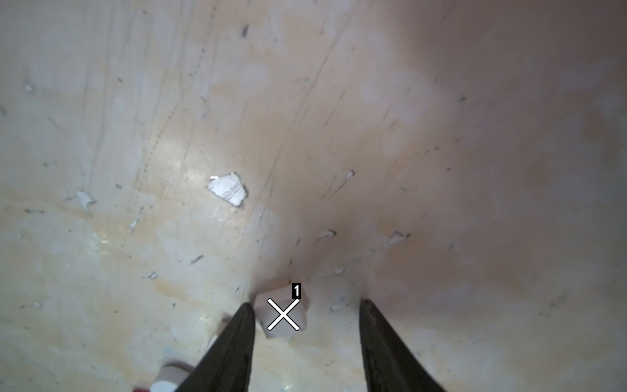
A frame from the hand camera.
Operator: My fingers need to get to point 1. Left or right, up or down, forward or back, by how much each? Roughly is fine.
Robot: The arm brings its fingertips to point 1 by translating the gripper 1 cm left, 1 cm up and 0 cm back.
